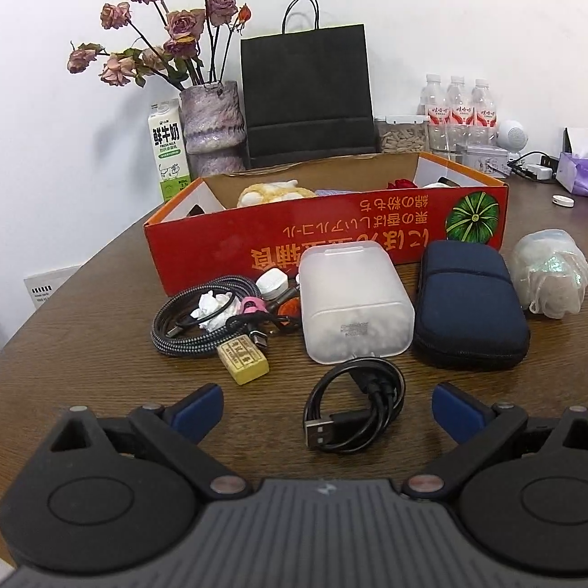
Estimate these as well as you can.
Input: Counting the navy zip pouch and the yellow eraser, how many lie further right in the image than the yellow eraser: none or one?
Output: one
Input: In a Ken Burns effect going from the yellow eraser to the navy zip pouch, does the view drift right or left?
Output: right
